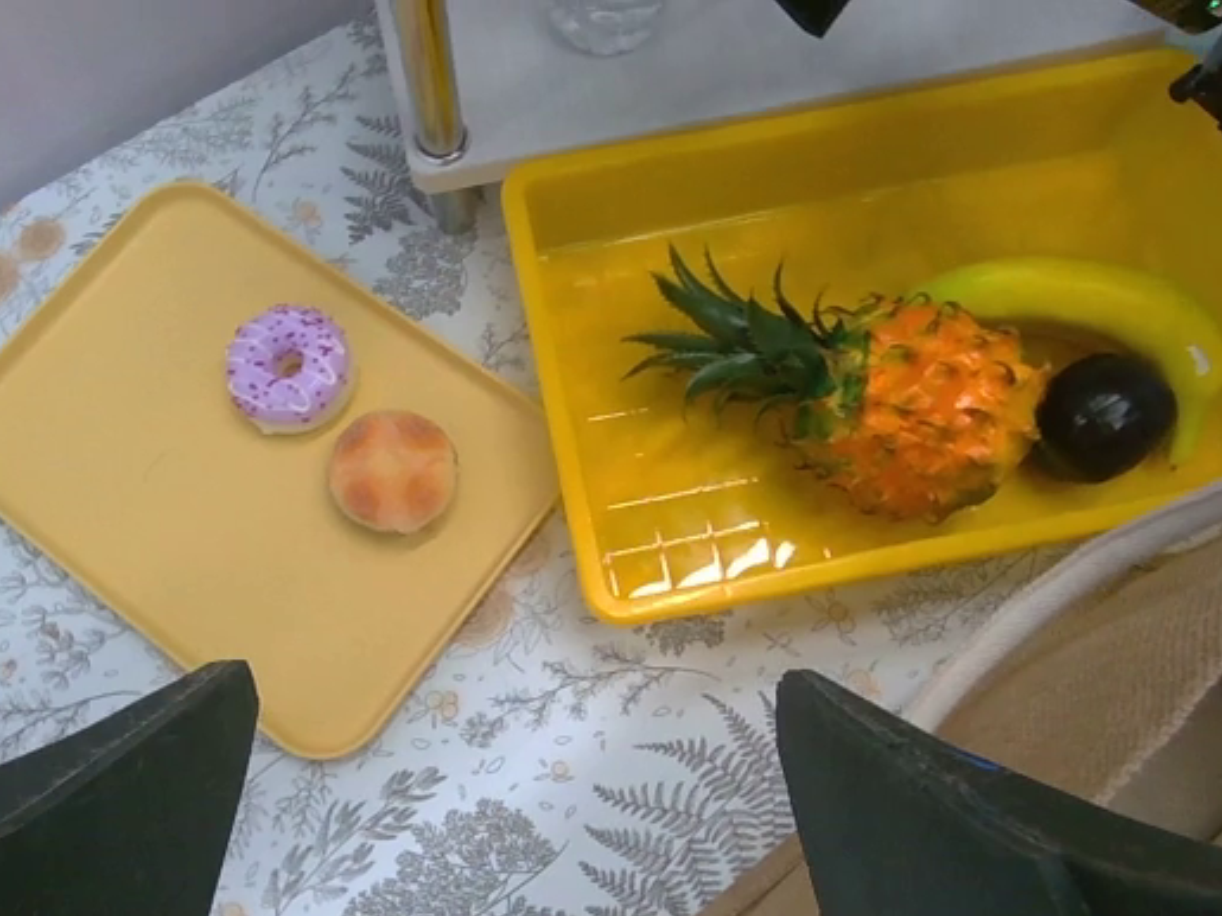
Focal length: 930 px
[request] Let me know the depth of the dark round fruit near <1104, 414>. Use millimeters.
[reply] 439 millimeters
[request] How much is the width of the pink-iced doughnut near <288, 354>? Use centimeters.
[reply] 6.5 centimeters
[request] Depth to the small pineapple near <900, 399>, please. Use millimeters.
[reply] 405 millimeters
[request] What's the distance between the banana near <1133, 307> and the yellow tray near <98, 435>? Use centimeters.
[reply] 53.5 centimeters
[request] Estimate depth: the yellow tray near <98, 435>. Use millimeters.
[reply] 515 millimeters
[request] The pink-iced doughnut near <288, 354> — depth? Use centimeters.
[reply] 50.0 centimeters
